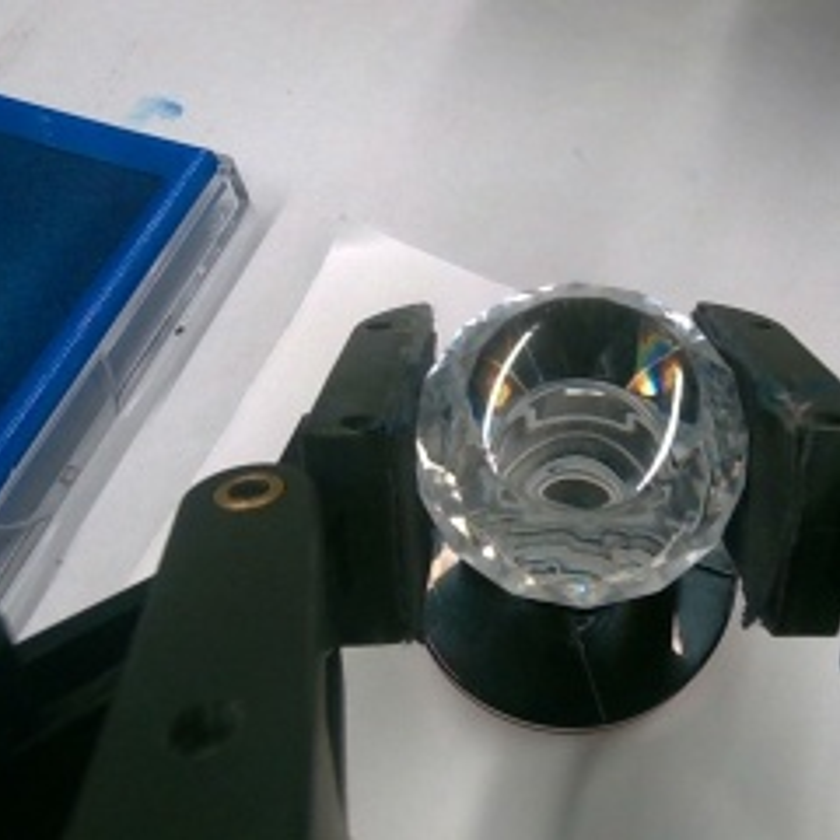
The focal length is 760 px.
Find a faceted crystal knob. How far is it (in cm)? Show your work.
Pixel: (579, 414)
Edges: (421, 446), (743, 446)
Apparent span = 743 - 421 = 322 px
Physical span ≈ 3.7 cm
Depth = focal length · physical span / apparent span = 760 · 3.7 / 322 = 8.7 cm
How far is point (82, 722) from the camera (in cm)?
6.4
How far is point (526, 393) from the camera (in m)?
0.09
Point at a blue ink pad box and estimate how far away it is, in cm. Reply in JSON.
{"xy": [8, 232], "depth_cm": 15.1}
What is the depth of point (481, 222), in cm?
16.8
